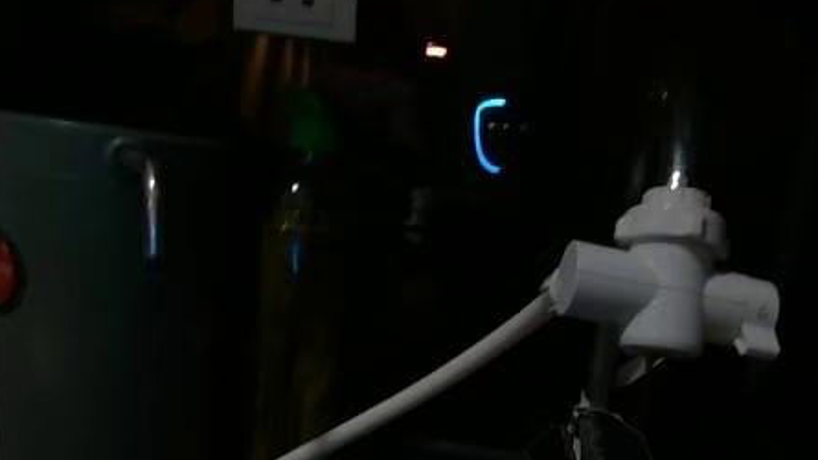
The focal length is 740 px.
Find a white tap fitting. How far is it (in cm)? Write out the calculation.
Position in the image: (657, 287)
Opposite edges: (662, 354), (666, 188)
Apparent span = √((666 - 662)² + (354 - 188)²) = 166 px
Real span ≈ 5.9 cm
Distance from the camera = focal length × real span / apparent span = 740 × 5.9 / 166 = 26.3 cm
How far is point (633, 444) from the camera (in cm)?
9.2
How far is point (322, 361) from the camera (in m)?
0.43
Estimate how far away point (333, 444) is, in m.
0.38
